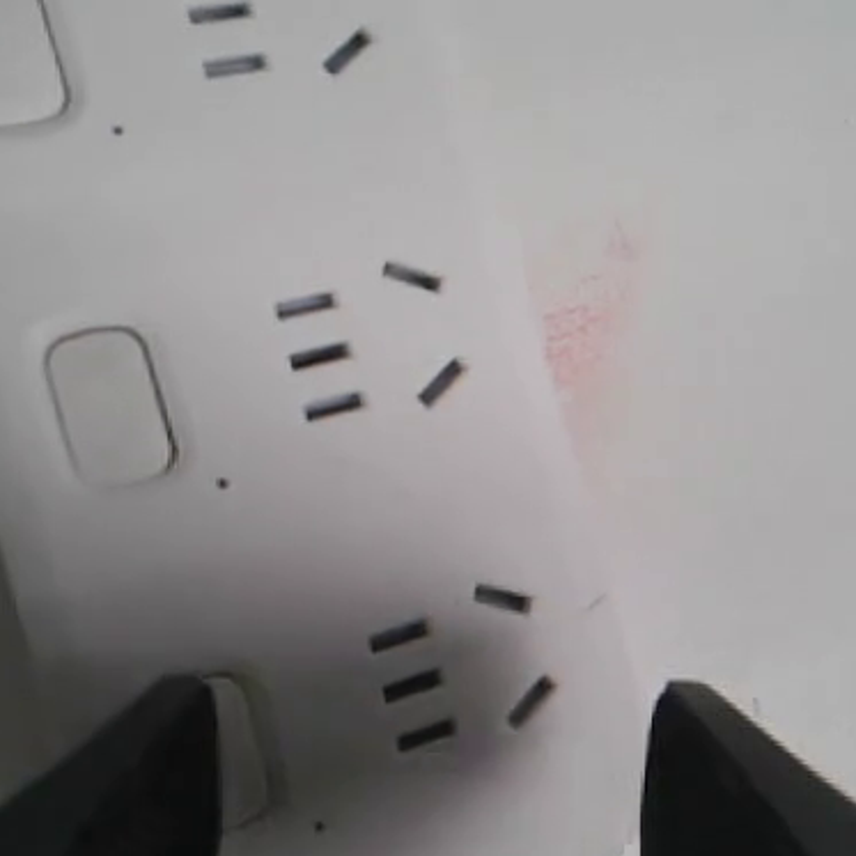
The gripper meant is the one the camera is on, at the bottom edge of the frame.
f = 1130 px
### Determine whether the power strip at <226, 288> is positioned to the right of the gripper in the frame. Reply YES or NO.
NO

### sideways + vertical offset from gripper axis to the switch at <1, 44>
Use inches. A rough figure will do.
left: 2 in, up: 3 in

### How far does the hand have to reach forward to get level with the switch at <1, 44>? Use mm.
34 mm

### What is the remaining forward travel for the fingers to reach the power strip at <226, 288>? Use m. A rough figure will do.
0.03 m

